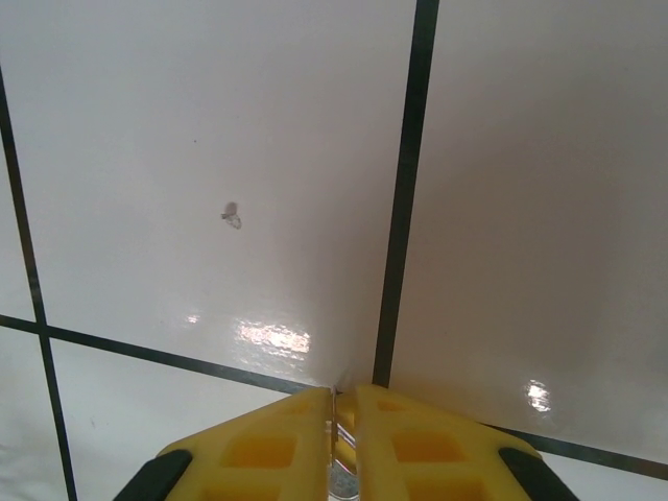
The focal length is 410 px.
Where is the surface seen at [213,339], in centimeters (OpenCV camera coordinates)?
(-3.1, 2.2, 10.5)

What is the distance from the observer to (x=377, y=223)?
86mm

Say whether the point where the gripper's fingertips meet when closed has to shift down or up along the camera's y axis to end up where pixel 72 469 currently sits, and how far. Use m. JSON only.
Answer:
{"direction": "down", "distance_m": 0.038}

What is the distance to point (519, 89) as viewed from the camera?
0.072 metres

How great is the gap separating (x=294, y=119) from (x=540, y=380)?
7.5 cm

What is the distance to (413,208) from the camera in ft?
0.272

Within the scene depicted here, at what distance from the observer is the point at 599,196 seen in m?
0.074

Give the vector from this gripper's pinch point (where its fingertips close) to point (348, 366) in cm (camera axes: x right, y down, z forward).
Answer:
(0.1, -0.8, 0.5)

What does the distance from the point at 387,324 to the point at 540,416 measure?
39mm

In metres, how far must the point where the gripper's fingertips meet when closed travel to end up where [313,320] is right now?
0.020

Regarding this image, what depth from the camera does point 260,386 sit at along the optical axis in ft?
0.348

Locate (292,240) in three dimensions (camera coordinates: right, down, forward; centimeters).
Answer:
(-0.9, -0.3, 9.2)

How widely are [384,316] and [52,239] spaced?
0.295ft

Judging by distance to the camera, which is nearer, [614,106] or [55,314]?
[614,106]

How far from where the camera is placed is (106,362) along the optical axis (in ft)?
0.387

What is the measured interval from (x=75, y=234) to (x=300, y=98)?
0.070m

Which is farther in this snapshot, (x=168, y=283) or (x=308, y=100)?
(x=168, y=283)

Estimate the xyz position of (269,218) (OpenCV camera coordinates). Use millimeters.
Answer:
(-14, -8, 91)

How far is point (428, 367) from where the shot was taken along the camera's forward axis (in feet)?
0.304

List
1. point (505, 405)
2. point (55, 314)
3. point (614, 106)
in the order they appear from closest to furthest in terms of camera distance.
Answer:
point (614, 106), point (505, 405), point (55, 314)

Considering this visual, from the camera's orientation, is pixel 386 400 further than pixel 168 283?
No

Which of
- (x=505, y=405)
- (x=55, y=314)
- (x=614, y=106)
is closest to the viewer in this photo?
(x=614, y=106)

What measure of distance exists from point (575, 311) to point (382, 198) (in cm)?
4.4

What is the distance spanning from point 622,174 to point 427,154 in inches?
1.34

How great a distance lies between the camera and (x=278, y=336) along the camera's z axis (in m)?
0.100

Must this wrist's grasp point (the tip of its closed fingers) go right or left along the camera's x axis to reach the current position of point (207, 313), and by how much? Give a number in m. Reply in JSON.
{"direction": "left", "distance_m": 0.034}

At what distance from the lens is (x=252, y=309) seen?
10.0 cm
